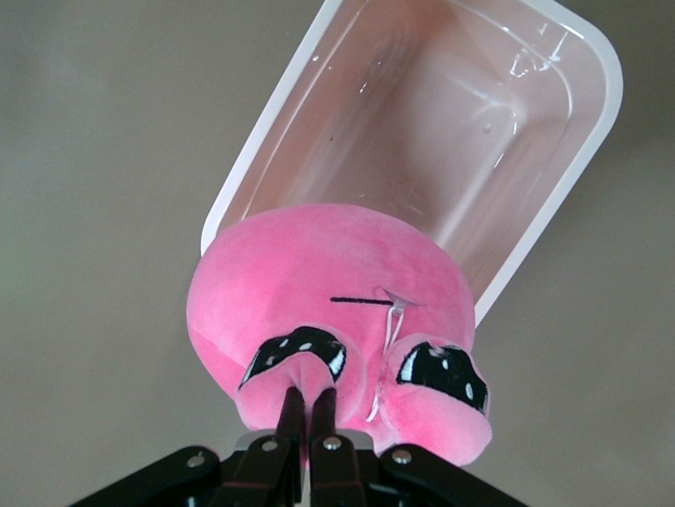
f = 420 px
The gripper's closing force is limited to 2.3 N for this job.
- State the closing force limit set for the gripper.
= 2.3 N
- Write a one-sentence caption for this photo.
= A black gripper reaches a pink plush toy beside an empty plastic tub on a plain grey surface.
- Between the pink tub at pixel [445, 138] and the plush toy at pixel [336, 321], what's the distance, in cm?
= 32.3
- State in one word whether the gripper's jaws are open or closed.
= Closed
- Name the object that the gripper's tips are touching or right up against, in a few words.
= The pink plush toy
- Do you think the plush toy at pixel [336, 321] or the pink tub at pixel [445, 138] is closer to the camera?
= plush toy
